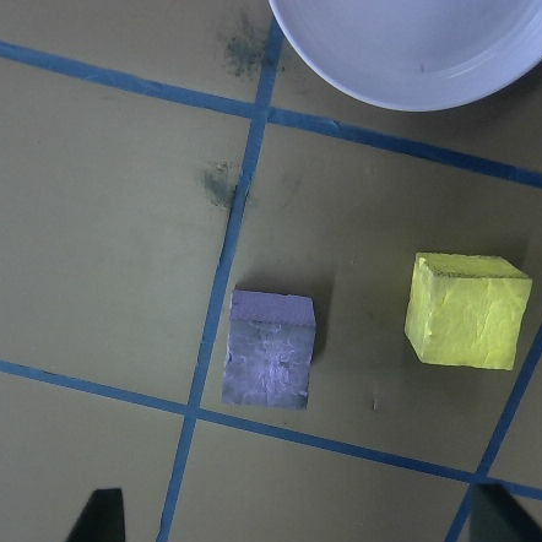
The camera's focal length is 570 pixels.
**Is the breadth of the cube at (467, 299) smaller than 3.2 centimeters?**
Nope.

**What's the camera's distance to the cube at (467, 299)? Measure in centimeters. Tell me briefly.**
Maybe 35 centimeters.

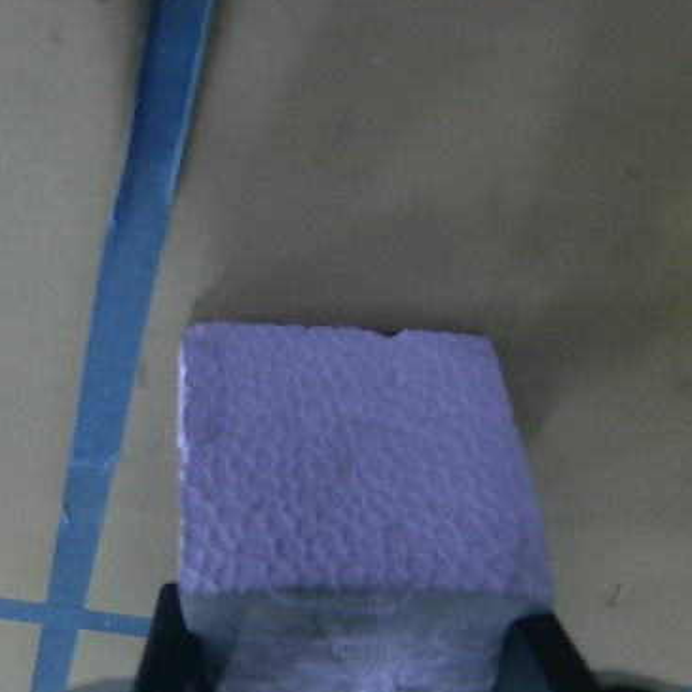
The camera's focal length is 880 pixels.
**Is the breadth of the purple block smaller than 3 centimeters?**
Nope.

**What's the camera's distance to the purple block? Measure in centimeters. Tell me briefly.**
Maybe 14 centimeters.

